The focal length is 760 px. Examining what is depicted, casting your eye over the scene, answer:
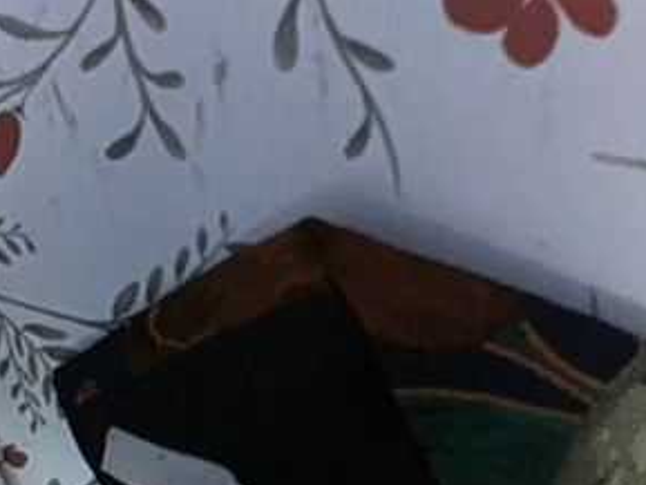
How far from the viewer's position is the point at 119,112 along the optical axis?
0.10 meters

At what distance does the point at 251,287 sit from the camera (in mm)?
97

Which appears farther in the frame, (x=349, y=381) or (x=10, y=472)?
(x=10, y=472)

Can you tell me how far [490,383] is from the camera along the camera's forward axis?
0.285ft

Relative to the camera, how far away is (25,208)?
0.374 ft

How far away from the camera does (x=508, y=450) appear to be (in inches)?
3.43

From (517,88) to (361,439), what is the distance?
4.7 centimetres

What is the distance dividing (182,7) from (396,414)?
0.191 ft

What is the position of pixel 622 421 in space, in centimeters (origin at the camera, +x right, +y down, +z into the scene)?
(3.4, 2.0, 8.1)

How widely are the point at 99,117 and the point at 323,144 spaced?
3.4 centimetres

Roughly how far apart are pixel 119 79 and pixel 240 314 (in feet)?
0.12

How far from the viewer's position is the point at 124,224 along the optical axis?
10.7 cm

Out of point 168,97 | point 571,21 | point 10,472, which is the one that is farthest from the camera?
point 10,472

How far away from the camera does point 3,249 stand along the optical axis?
118mm

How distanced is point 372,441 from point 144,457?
0.04 metres

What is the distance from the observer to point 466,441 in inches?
3.51

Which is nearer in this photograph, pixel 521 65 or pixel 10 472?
pixel 521 65

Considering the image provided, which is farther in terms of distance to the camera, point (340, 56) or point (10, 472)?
point (10, 472)

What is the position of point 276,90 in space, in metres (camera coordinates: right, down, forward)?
(-0.006, -0.019, 0.093)

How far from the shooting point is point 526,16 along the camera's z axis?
80mm

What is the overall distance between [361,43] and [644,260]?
41mm

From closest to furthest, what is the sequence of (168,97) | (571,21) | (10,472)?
1. (571,21)
2. (168,97)
3. (10,472)

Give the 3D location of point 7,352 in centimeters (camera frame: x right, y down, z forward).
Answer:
(-5.5, 1.8, 12.5)
